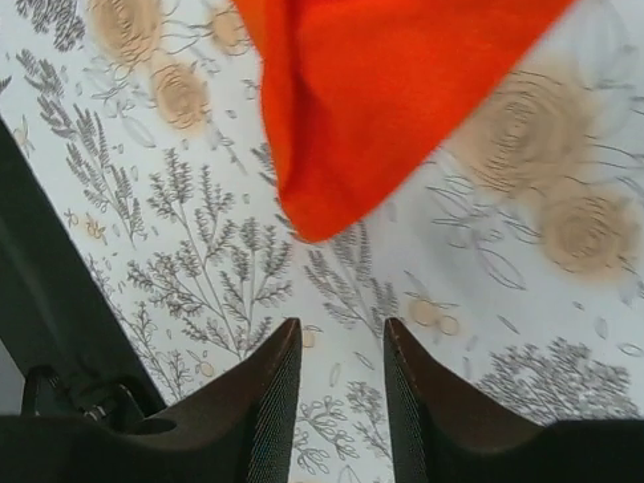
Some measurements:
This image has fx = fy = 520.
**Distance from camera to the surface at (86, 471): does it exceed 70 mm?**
No

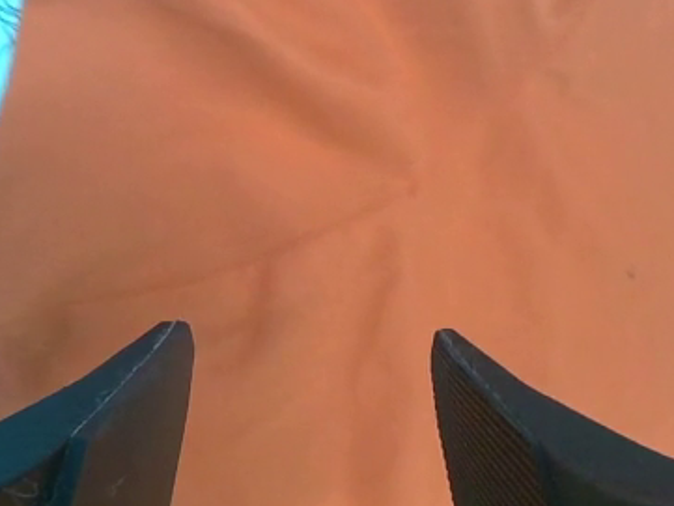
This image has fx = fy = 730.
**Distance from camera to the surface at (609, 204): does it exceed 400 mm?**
No

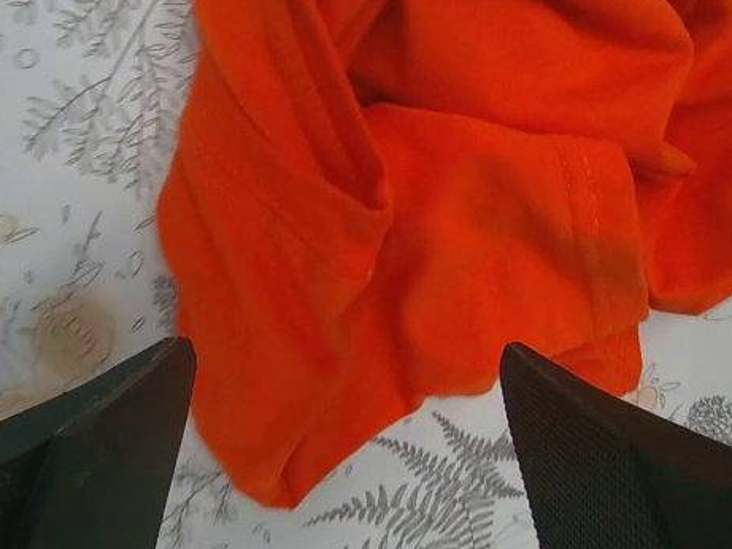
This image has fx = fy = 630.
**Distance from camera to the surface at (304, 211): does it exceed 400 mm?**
No

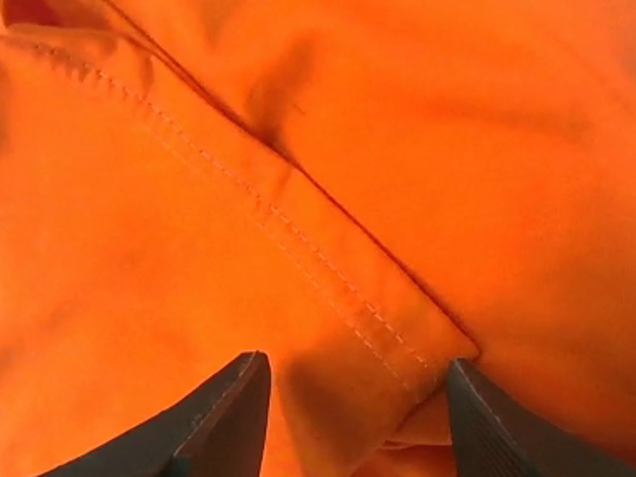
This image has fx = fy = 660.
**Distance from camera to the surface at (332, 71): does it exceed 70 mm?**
Yes

